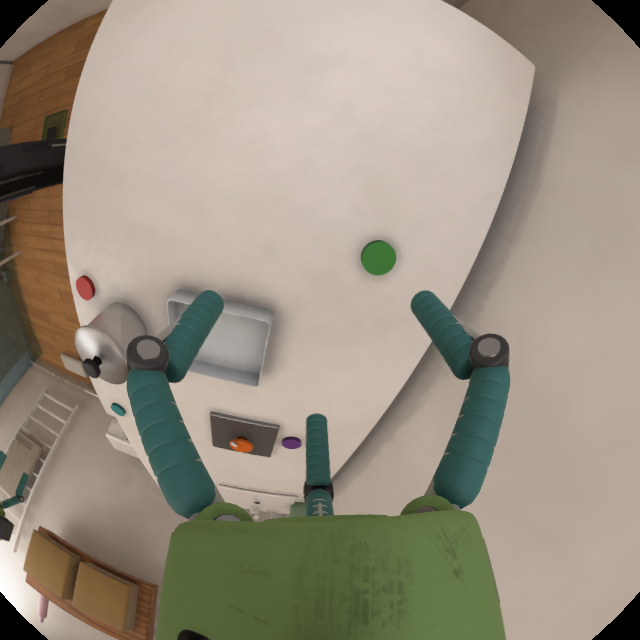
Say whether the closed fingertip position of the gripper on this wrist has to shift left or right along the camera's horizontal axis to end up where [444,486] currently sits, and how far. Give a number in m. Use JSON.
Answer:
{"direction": "right", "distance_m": 0.031}

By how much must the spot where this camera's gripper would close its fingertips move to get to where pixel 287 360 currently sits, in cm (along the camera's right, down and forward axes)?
(-5.4, 5.4, 29.8)

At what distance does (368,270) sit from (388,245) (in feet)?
0.14

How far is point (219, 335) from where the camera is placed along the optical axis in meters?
0.39

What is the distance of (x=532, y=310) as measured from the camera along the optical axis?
265 millimetres

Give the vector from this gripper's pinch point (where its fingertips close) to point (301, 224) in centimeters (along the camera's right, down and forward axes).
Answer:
(-2.2, -13.8, 17.8)

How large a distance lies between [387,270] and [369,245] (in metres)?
0.04

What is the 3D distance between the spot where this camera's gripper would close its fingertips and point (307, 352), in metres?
0.29

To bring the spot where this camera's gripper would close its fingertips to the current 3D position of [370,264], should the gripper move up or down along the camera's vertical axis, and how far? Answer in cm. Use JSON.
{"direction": "up", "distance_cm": 9.0}

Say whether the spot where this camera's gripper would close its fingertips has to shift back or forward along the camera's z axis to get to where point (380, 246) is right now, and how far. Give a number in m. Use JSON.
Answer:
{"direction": "forward", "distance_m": 0.187}

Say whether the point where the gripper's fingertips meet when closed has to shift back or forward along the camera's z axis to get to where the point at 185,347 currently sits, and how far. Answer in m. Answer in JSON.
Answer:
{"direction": "back", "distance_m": 0.054}

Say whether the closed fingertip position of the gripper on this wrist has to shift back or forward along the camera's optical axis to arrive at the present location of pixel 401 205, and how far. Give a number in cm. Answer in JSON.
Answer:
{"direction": "forward", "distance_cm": 16.7}

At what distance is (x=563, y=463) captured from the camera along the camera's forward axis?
15.7 centimetres

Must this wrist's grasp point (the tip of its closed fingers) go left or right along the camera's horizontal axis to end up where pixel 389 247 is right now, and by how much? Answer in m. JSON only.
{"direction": "right", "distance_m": 0.093}

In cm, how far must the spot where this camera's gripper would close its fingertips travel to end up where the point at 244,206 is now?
24.6

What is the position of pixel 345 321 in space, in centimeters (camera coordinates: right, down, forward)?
(3.9, 0.2, 38.9)

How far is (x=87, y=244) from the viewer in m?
0.29

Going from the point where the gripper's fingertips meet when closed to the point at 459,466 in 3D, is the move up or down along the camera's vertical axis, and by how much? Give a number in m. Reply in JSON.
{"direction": "down", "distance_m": 0.020}

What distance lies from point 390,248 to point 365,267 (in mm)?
43

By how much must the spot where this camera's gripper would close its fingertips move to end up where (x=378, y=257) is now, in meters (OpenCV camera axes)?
(0.079, -0.099, 0.196)
